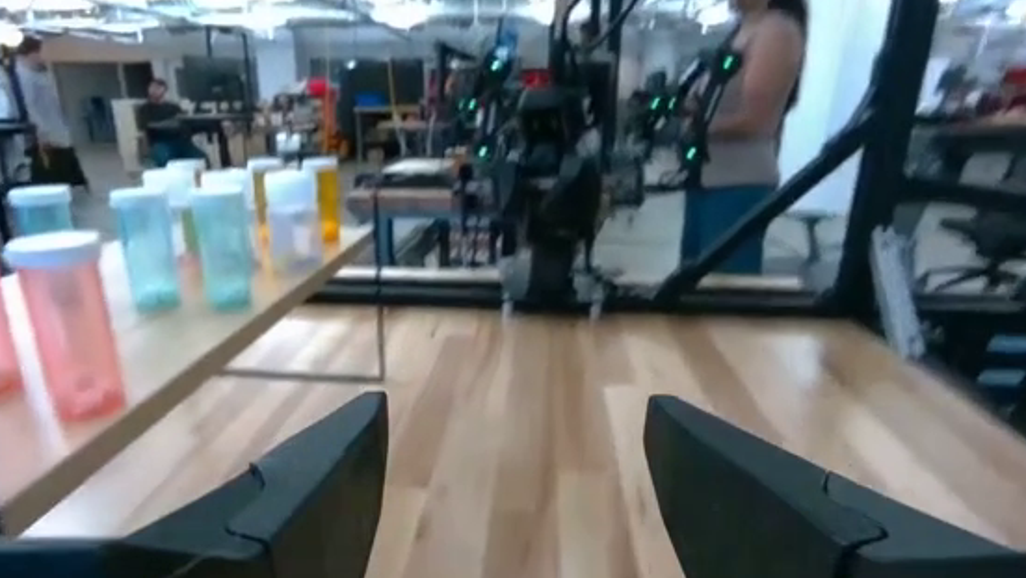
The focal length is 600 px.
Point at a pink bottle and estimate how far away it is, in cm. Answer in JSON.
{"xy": [51, 257], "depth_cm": 19.8}
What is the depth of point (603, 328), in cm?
70.0
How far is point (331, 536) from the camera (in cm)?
7.3
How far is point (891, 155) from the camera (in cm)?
64.7
